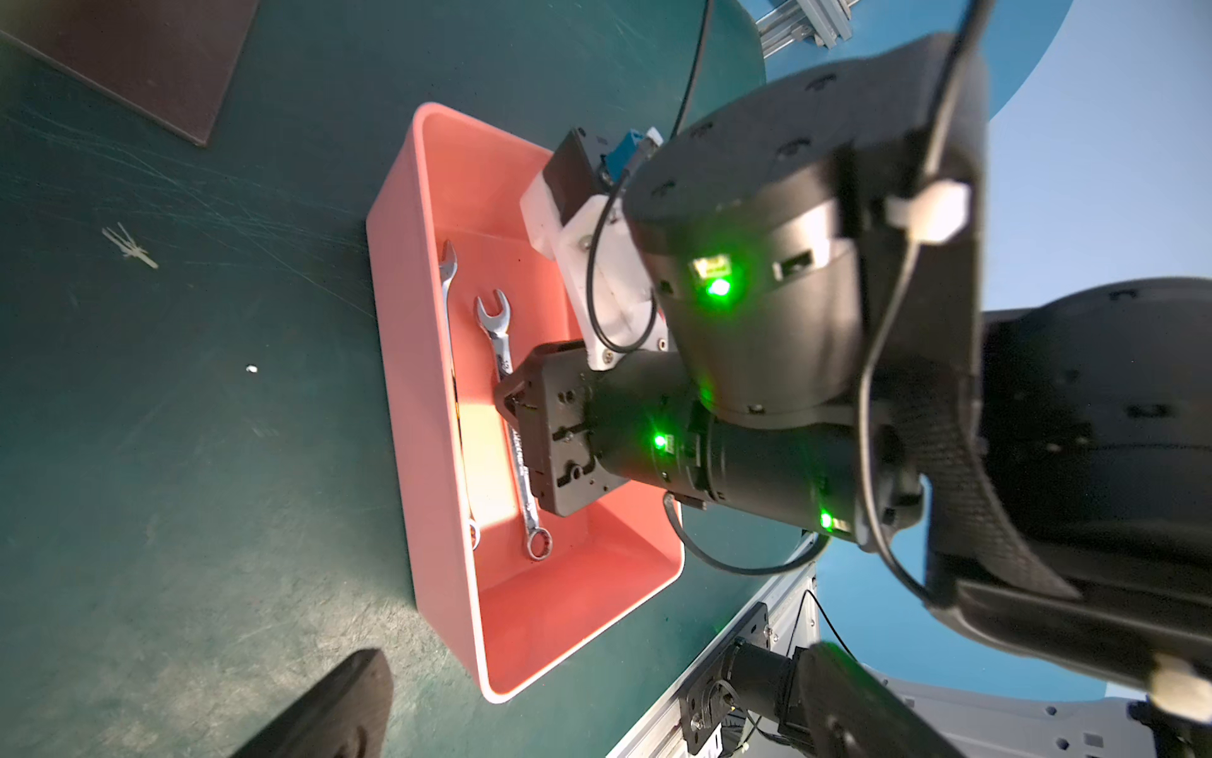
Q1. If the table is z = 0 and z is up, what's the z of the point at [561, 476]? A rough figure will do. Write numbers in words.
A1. Ten centimetres.

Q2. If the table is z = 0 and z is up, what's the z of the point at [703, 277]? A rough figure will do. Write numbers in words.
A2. Nineteen centimetres.

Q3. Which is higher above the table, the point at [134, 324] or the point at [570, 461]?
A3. The point at [570, 461].

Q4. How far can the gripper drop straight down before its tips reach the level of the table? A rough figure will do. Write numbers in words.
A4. Seventeen centimetres.

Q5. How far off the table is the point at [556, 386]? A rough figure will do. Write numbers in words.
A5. Ten centimetres.

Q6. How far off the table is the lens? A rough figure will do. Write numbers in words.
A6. Twenty-four centimetres.

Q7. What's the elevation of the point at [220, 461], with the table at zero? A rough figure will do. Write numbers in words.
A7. Zero centimetres.

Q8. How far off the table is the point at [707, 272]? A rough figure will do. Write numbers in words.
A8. Nineteen centimetres.

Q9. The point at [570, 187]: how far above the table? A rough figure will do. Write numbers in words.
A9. Eleven centimetres.

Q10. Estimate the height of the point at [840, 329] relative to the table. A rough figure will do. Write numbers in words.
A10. Twenty-one centimetres.

